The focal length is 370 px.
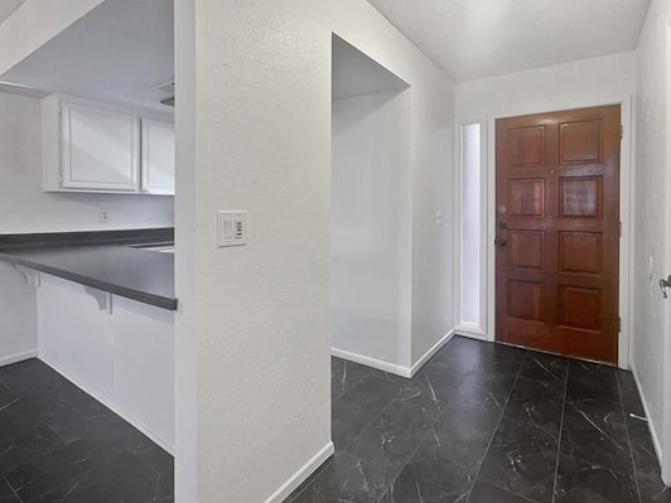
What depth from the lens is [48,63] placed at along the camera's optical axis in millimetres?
2224

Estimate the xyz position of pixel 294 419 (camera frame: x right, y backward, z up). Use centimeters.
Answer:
(-18, -162, -73)

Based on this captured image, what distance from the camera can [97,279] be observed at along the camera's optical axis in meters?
1.62

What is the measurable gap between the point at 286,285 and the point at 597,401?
211cm

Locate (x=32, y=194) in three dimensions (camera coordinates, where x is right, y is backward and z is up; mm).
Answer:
(-2364, -2953, 443)

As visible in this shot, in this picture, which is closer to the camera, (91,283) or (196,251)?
(196,251)

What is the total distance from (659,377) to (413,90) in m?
2.18

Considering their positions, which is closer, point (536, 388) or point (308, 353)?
point (308, 353)

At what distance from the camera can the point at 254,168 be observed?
137 centimetres

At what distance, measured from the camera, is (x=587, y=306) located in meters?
2.94

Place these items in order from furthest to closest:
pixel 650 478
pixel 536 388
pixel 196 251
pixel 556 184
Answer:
pixel 556 184
pixel 536 388
pixel 650 478
pixel 196 251

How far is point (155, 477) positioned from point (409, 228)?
2019 mm

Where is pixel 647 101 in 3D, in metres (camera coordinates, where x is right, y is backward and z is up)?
(1.81, -2.15, 0.87)

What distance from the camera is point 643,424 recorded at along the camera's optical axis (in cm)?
202

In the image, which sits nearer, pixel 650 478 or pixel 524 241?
pixel 650 478

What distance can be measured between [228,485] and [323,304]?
2.64ft

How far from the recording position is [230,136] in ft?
4.18

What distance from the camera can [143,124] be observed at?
3316mm

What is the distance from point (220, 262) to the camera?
126 cm

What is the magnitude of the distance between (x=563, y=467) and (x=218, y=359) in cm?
163

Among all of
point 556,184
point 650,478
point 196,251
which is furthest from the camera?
point 556,184

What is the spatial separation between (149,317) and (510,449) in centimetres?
188

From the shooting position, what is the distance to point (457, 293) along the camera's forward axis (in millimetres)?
3473
